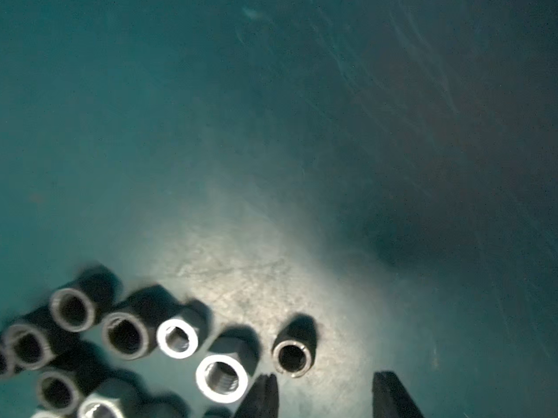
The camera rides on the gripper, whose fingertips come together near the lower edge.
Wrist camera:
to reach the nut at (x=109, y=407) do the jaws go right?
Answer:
no
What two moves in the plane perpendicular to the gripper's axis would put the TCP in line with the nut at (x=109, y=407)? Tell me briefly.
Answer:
It's 11.1 centimeters left and 5.3 centimeters down.
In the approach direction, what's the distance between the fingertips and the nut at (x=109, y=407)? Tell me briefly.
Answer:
3.6 centimeters.
